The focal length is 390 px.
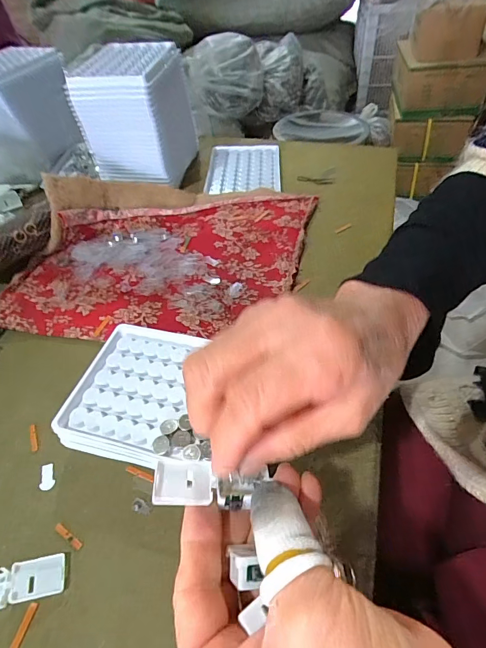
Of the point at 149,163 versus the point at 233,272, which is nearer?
the point at 233,272

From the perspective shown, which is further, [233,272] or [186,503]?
[233,272]

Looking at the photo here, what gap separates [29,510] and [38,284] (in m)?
0.22

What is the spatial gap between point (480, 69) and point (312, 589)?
5.994 ft

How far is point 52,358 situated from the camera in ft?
1.09

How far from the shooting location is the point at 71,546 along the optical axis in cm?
23.3

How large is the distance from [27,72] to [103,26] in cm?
204.9

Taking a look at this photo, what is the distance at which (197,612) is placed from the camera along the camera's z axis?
5.94 inches

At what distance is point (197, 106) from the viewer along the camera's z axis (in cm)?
147.2

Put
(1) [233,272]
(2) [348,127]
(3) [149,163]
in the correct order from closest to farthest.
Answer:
(1) [233,272]
(3) [149,163]
(2) [348,127]

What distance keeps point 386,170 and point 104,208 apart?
0.34m

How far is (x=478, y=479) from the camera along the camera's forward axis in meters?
0.26

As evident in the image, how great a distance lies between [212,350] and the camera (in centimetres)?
17.2

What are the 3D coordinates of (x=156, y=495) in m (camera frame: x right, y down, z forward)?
(-0.039, 0.077, 0.175)

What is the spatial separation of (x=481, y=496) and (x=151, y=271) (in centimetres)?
32.3

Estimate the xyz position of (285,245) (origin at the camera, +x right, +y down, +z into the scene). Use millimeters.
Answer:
(43, -80, 398)

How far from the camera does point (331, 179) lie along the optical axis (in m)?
0.49

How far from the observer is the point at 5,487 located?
26.2cm

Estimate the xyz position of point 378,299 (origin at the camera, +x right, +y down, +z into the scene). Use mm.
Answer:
(75, -13, 215)

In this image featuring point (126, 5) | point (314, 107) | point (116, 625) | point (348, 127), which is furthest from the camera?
point (126, 5)

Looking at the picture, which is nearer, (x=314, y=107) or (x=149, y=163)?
(x=149, y=163)

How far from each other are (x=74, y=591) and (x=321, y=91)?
1.84 metres

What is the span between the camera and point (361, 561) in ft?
0.71
